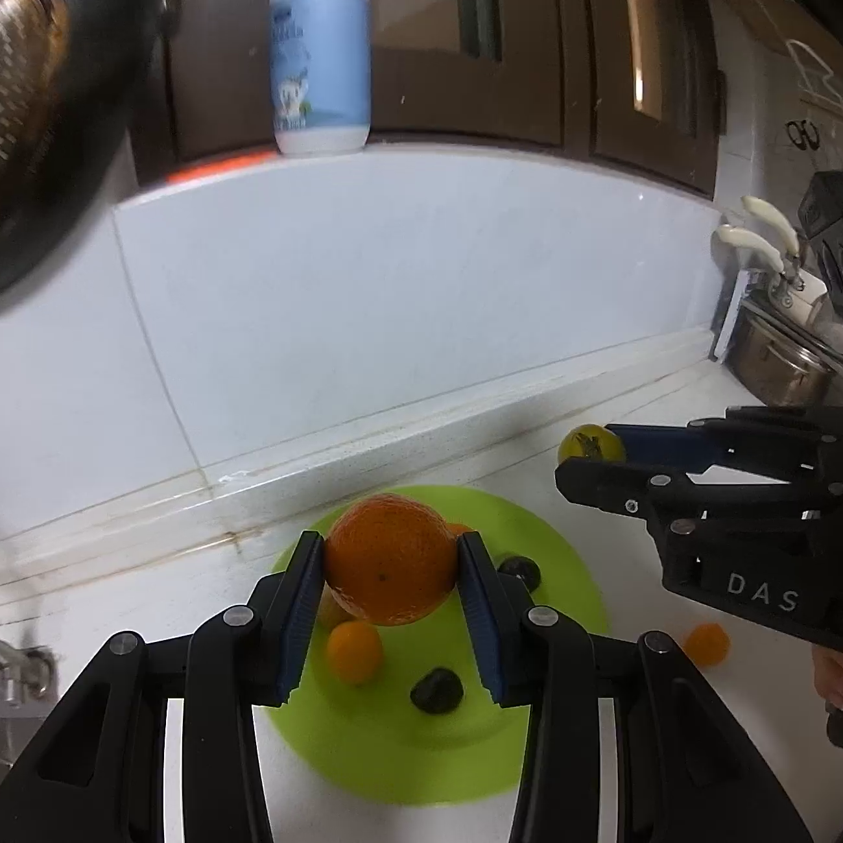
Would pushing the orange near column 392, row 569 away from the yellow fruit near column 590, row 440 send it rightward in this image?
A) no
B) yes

A

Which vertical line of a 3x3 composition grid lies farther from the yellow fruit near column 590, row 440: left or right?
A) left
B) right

A

